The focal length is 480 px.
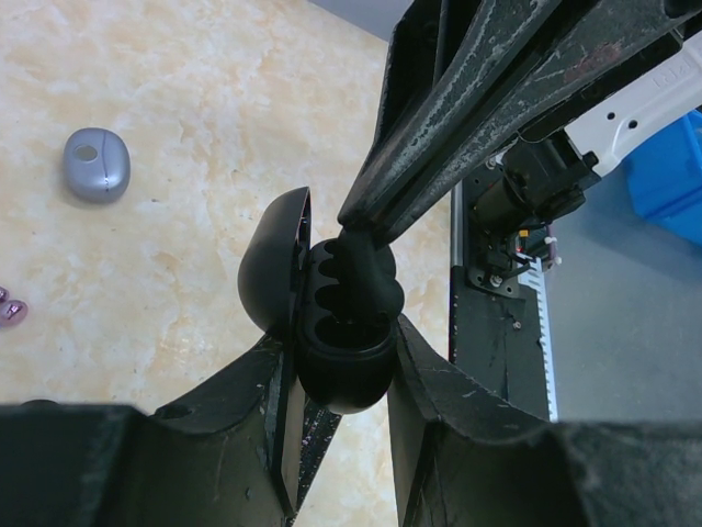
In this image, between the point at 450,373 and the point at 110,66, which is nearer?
the point at 450,373

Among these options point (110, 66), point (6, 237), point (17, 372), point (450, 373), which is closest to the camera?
point (450, 373)

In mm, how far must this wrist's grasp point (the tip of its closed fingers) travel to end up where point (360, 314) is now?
42

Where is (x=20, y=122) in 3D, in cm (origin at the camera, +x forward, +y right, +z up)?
(38.1, -27.2, 11.6)

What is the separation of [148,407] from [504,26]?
0.331m

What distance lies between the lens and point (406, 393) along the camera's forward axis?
0.291 ft

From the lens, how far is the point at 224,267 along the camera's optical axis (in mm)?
405

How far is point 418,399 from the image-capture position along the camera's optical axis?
0.081m

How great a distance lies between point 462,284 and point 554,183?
139 mm

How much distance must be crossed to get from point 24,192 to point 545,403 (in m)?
0.511

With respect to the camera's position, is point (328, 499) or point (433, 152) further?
point (328, 499)

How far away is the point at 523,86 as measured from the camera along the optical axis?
0.097 m

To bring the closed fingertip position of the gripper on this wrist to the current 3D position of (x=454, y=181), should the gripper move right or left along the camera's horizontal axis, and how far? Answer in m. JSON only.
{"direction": "right", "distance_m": 0.025}

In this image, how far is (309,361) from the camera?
104 millimetres

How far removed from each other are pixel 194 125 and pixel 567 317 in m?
0.468

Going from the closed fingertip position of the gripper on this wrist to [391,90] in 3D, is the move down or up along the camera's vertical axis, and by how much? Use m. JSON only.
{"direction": "up", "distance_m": 0.068}

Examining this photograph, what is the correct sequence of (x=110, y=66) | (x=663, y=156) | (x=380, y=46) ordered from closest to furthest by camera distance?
(x=110, y=66) < (x=380, y=46) < (x=663, y=156)

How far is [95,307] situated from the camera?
0.346m

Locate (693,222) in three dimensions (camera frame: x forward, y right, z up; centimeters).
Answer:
(73.0, 52.8, 6.3)

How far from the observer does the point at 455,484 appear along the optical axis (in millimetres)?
53

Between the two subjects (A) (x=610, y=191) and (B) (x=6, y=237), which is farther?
(A) (x=610, y=191)

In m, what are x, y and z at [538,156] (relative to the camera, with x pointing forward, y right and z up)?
(0.461, 0.181, 0.104)

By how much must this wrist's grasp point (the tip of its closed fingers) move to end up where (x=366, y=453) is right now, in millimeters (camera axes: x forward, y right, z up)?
(240, 15, -137)

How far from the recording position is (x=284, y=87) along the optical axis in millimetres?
534

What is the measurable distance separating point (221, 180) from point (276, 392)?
0.385 m

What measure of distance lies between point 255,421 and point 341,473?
0.336 metres

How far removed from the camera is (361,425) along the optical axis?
39.7cm
